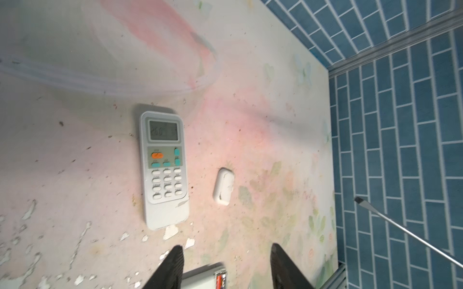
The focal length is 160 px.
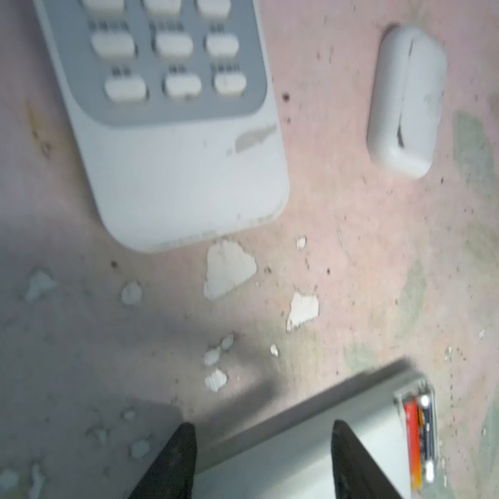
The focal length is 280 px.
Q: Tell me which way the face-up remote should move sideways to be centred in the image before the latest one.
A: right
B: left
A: A
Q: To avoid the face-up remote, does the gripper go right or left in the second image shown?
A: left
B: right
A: B
